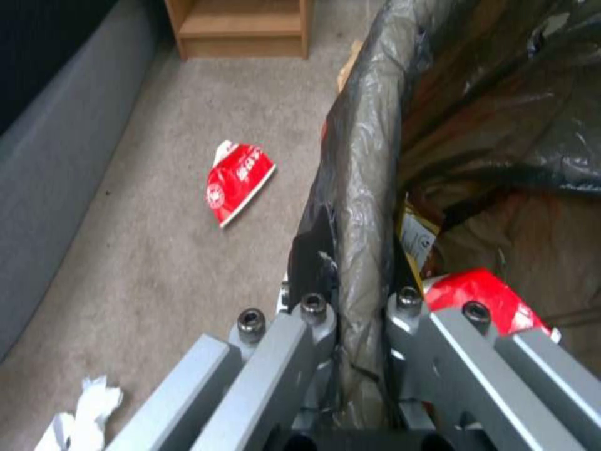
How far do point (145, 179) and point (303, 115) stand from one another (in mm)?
410

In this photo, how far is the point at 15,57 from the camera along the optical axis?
514mm

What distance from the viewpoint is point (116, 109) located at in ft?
2.54

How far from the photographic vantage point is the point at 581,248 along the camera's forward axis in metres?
0.25

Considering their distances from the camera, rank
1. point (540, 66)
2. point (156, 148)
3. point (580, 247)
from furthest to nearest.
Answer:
point (156, 148) > point (580, 247) > point (540, 66)

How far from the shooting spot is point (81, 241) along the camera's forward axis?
64.9 centimetres

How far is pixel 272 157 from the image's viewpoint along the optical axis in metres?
0.74

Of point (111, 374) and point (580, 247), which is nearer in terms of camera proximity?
point (580, 247)

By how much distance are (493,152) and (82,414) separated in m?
0.59

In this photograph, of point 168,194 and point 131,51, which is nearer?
point 168,194

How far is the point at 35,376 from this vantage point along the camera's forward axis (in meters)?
0.52

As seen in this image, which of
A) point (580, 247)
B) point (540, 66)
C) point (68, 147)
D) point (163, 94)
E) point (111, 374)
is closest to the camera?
point (540, 66)

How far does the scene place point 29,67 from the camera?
21.19 inches

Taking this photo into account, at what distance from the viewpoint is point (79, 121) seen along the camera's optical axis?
2.098 feet

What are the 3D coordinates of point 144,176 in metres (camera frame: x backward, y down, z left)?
(-0.733, -0.096, 0.374)

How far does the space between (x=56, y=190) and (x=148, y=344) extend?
30.6cm

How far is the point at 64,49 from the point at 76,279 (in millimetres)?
347

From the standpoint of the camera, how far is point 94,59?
674 millimetres

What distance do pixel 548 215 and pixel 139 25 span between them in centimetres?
100.1

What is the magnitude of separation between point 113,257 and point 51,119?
22.4 centimetres

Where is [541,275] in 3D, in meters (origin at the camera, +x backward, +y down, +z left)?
(-0.279, 0.031, -0.222)

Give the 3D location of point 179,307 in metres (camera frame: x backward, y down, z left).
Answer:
(-0.562, 0.108, 0.221)
